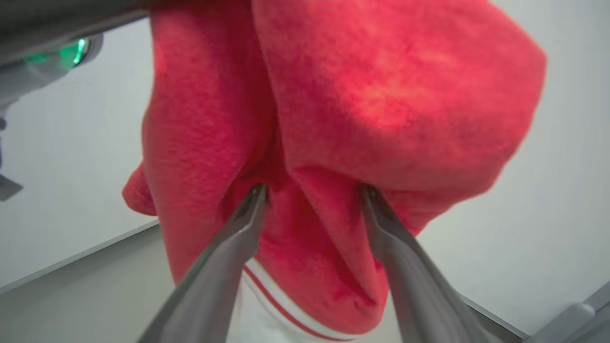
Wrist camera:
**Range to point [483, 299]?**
Around 56.8 centimeters.

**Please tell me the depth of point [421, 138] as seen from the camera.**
Close to 7.7 centimeters.

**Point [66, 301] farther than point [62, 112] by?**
Point [66, 301] sits 10.3 centimeters further back.

